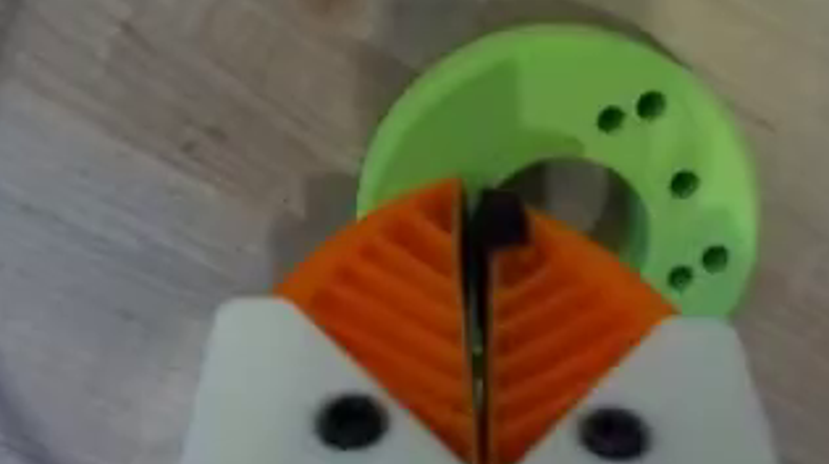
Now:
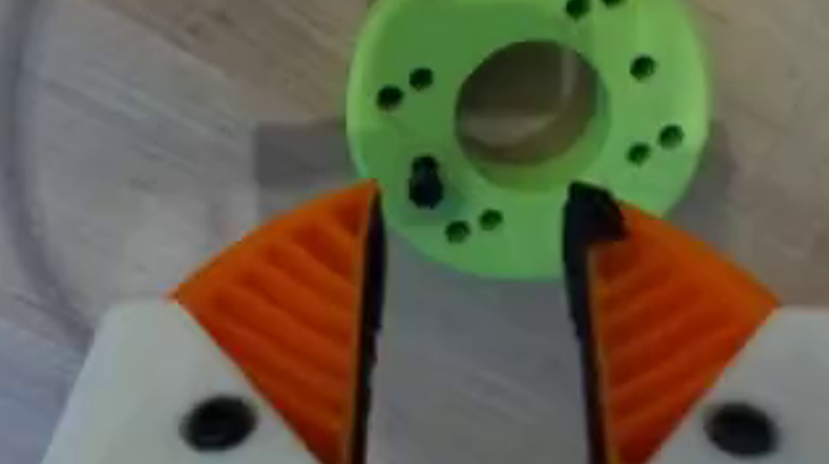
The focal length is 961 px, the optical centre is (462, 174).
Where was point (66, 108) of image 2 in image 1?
[47, 234]
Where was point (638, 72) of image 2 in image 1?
[679, 188]
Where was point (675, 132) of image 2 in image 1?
[719, 252]
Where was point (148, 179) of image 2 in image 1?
[137, 309]
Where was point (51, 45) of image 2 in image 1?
[30, 167]
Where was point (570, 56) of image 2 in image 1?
[603, 175]
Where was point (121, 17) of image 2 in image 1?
[107, 134]
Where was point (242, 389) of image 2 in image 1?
moved
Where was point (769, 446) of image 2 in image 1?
on the gripper
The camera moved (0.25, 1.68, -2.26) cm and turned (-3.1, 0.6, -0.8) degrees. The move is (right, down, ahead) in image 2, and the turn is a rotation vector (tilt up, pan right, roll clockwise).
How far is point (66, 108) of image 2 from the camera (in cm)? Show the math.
Match in image 1: (47, 234)
Lens distortion: small
Corrected for the turn = (47, 234) rotated by (3.1, -0.6, 0.8) degrees = (35, 176)
Parallax in y = 176 − 108 = 68 px
Pixels from centre = 176 − 174 = 2 px
Depth = (focal length × move down − pixels from centre × move ahead) / parallax = (961 × 1.68 − 2 × (-2.26)) / 68 = (1614.48 − (-4.52)) / 68 = 1619 / 68 = 23.8 cm
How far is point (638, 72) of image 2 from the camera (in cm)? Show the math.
Match in image 1: (679, 188)
Lens distortion: small
Corrected for the turn = (679, 188) rotated by (3.1, -0.6, 0.8) degrees = (669, 139)
Parallax in y = 139 − 72 = 67 px
Pixels from centre = 139 − 174 = -35 px
Depth = (focal length × move down − pixels from centre × move ahead) / parallax = (961 × 1.68 − (-35) × (-2.26)) / 67 = (1614.48 − 79.1) / 67 = 1535.38 / 67 = 22.9 cm
